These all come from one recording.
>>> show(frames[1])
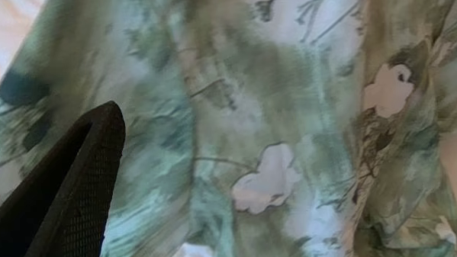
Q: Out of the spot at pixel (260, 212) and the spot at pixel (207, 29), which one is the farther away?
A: The spot at pixel (260, 212) is more distant.
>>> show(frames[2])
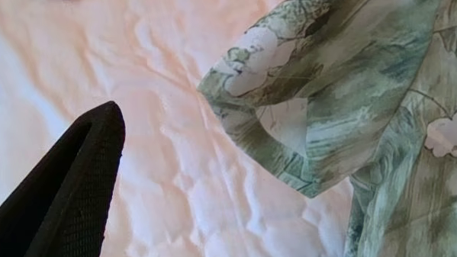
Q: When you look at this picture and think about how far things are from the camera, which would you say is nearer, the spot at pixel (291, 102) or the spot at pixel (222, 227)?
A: The spot at pixel (291, 102), by the look of it.
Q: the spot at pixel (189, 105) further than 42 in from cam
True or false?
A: False
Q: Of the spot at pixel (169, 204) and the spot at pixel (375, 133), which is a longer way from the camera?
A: My answer is the spot at pixel (169, 204).
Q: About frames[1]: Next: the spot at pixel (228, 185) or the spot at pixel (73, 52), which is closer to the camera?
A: The spot at pixel (73, 52) sits closer.
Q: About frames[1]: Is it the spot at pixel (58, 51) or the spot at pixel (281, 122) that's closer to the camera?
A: It looks like the spot at pixel (58, 51) is nearer.
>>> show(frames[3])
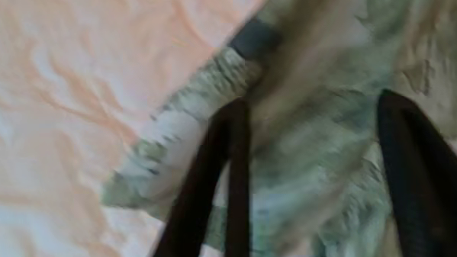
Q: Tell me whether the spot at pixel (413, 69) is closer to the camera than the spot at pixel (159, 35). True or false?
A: True
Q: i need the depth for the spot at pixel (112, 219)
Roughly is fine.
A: That's 19 in.
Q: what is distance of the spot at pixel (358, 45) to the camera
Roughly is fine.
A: Its depth is about 8 in.
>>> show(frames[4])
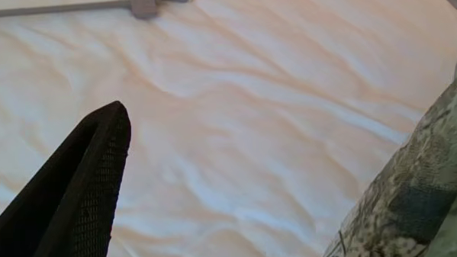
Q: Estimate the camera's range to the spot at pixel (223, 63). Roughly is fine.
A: 22 in.
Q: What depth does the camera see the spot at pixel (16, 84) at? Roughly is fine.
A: It's about 20 in away.
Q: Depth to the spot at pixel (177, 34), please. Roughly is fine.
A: That's 23 in.
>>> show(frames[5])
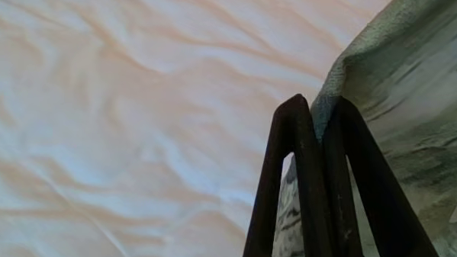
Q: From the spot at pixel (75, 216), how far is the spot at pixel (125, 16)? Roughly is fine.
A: 9 in
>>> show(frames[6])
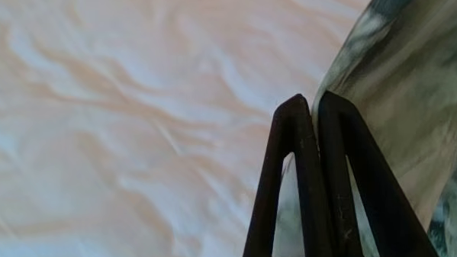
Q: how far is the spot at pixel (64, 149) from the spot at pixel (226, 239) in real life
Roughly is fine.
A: My estimate is 6 in.
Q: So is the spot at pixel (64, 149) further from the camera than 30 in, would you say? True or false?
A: False
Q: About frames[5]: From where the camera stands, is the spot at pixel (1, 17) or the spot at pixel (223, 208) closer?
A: The spot at pixel (223, 208) is closest.
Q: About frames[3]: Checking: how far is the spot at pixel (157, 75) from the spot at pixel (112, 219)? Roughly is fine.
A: About 7 in, straight-line.
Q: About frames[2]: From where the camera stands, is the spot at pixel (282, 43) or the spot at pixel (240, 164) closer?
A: The spot at pixel (282, 43) is closer.
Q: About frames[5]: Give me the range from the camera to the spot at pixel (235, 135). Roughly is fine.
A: Somewhere near 18 in.
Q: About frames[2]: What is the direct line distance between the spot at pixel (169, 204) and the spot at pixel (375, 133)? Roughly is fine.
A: That's roughly 11 in.
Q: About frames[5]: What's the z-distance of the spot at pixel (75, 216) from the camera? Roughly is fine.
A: 16 in, roughly.
